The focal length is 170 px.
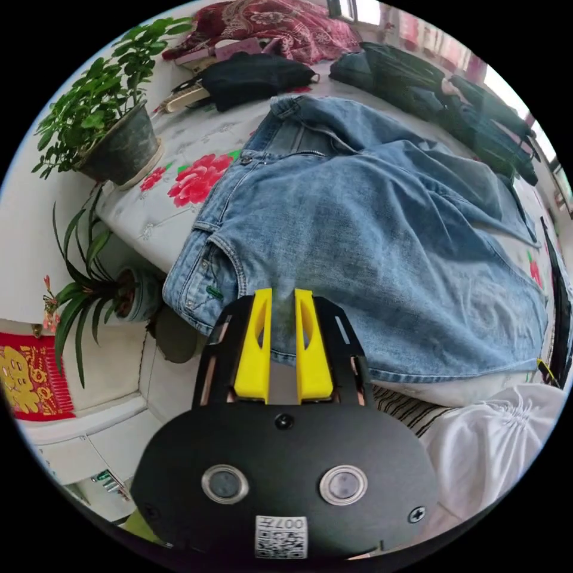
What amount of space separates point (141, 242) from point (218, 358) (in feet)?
0.838

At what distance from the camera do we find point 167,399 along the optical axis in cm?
79.5

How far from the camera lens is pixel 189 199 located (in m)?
0.192

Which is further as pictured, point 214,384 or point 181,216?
point 181,216

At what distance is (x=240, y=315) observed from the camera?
0.095 meters

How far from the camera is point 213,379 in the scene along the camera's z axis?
62 millimetres

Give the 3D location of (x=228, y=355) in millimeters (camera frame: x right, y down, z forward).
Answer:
(-28, 30, 73)

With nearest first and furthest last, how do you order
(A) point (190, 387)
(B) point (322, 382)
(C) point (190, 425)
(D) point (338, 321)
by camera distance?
(C) point (190, 425), (B) point (322, 382), (D) point (338, 321), (A) point (190, 387)

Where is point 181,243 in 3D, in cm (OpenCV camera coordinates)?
(-13.4, -6.0, 18.1)

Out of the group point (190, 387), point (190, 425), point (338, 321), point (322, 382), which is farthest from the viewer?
point (190, 387)

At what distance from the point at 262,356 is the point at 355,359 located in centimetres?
4.4

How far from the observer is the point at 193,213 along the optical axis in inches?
7.33

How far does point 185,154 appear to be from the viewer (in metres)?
0.217

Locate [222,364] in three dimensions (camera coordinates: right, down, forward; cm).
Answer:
(-3.0, 3.3, 6.8)

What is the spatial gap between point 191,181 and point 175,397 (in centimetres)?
117.6

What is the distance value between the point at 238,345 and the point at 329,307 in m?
0.058

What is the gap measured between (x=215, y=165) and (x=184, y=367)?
1037mm

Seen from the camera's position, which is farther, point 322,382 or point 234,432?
point 322,382

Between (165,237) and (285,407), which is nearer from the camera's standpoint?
(285,407)

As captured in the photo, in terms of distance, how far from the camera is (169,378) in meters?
0.816

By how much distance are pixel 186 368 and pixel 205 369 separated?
104.1 centimetres

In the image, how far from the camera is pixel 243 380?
0.064 m

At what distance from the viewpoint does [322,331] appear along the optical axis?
0.287ft
